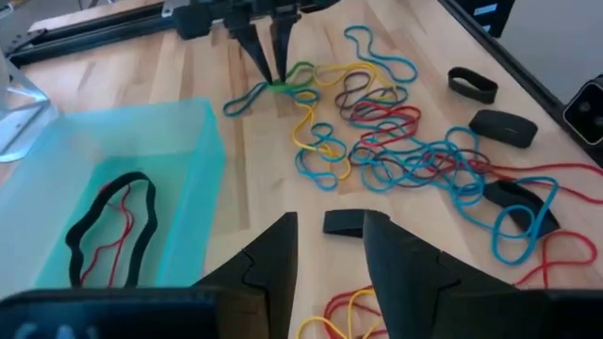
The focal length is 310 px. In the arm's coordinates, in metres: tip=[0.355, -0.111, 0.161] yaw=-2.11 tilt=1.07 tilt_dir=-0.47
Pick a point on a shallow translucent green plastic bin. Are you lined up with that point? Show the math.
Shallow translucent green plastic bin: pixel (154, 139)
Where the gripper would land if lowered straight down: (342, 333)
Gap right in the picture ≈ -0.199 m
Gap up in the picture ≈ 0.198 m
Picture right, in the arm's axes = (cos(yaw), sin(yaw)) = (cos(-2.11), sin(-2.11)) = (-0.513, -0.858)
Picture up, in the arm's axes = (-sin(yaw), cos(yaw)) = (0.858, -0.513)
Move = gap right × picture right + gap up × picture up = -0.199 × (-0.513, -0.858) + 0.198 × (0.858, -0.513) = (0.272, 0.069) m
New position = tip + move = (0.355, -0.111) + (0.272, 0.069) = (0.627, -0.042) m
Length of the move = √(0.272² + 0.069²) = 0.281 m
Lined up (within 0.02 m)? 0.281 ≥ 0.02, so no
